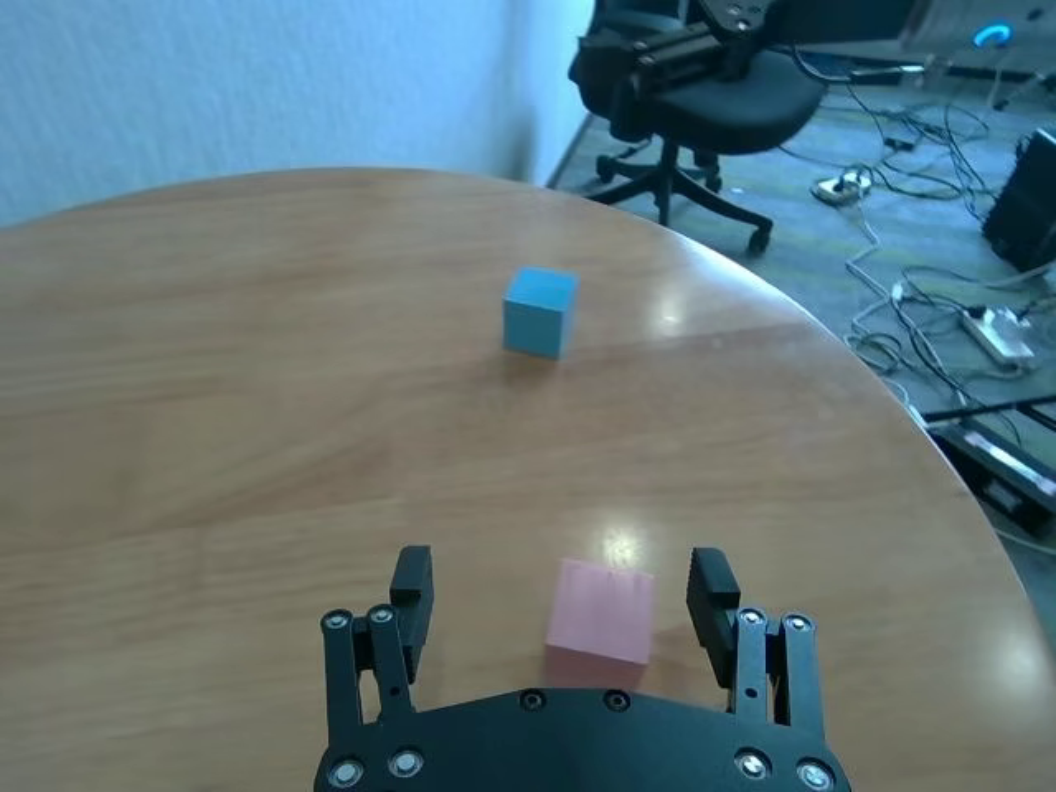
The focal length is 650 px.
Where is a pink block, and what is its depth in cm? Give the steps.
Location: (599, 636)
Edges: (550, 622), (651, 625)
Size in pixels = sqrt((651 - 550)^2 + (625 - 622)^2) = 101 px
Actual size: about 3.0 cm
Distance from the camera = focal length * actual size / size in pixels = 650 * 3.0 / 101 = 19.3 cm
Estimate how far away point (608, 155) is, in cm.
222.5
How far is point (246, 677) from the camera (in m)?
0.209
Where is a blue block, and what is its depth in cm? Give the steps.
Location: (540, 296)
Edges: (531, 354), (545, 269)
Size in pixels = sqrt((545 - 531)^2 + (354 - 269)^2) = 86 px
Actual size: about 4.3 cm
Distance from the camera = focal length * actual size / size in pixels = 650 * 4.3 / 86 = 32.5 cm
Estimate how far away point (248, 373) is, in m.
0.314
